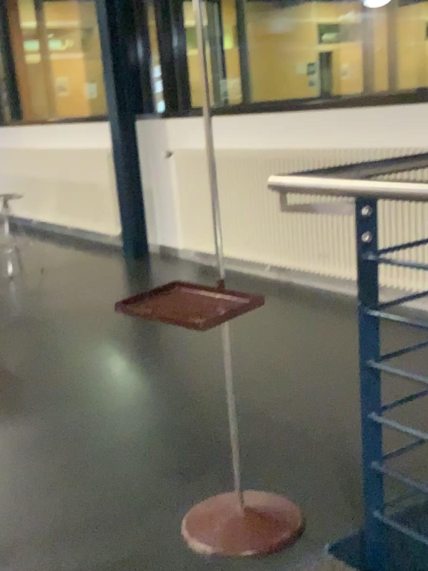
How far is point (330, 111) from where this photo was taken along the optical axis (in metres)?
4.72

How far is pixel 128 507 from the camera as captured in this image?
8.02 feet

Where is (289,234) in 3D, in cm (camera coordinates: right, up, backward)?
(46, 31, -491)

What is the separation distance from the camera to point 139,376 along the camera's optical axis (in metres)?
3.65

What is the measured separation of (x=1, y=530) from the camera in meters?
2.37

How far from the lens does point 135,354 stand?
3.97m

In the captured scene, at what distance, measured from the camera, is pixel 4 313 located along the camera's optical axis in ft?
16.2

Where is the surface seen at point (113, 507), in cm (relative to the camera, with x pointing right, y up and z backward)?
(-31, -68, -245)

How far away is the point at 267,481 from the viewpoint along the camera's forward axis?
8.31 feet

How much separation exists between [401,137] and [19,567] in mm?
3029

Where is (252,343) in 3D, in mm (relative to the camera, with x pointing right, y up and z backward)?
(184, -281, -3881)

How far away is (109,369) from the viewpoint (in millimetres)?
3788

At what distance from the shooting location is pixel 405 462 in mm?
2452
